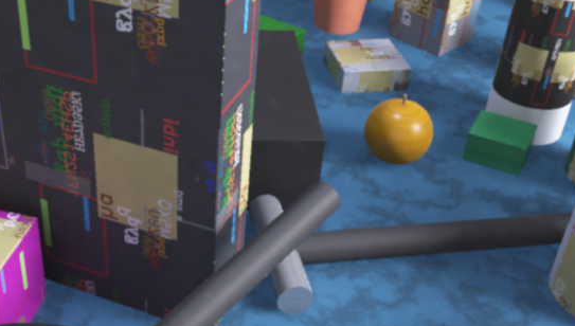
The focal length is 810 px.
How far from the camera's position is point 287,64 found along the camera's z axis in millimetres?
756

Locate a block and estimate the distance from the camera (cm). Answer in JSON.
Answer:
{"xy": [499, 142], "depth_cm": 75.4}

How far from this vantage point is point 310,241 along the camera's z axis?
61.9 cm

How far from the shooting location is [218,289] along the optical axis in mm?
449

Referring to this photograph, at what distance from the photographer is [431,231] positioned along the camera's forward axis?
643 millimetres

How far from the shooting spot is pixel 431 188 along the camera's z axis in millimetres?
734

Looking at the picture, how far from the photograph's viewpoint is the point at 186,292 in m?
0.547

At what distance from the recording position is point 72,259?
0.570 metres
